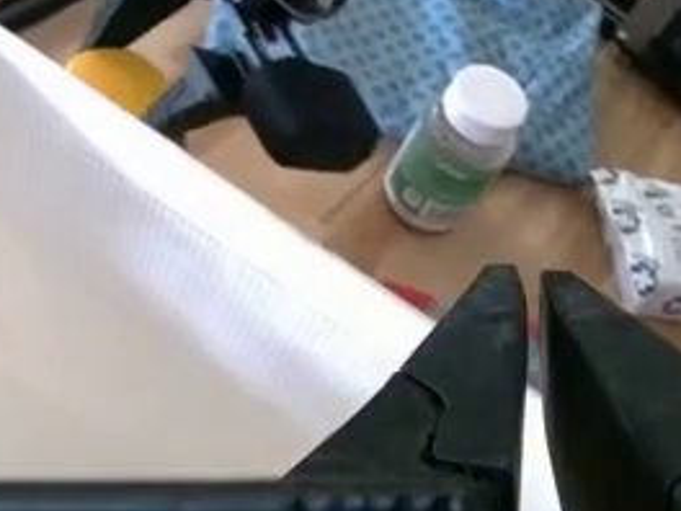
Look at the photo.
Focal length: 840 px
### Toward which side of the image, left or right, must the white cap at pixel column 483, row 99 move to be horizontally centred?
left

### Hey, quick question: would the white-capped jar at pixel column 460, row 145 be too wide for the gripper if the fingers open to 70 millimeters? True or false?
false

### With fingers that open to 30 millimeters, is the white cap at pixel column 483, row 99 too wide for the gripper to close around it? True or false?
true

